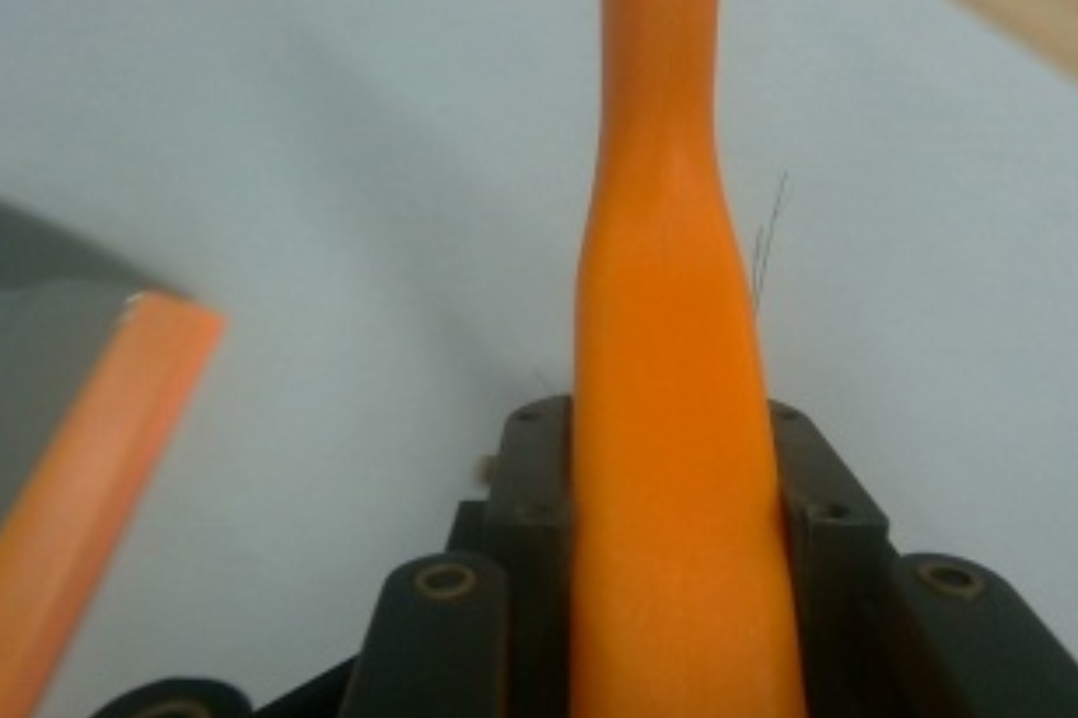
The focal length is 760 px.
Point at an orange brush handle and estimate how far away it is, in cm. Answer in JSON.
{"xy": [684, 698], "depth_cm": 7.1}
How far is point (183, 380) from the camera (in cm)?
15.4
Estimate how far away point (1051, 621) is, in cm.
14.9
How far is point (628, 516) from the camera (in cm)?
8.1
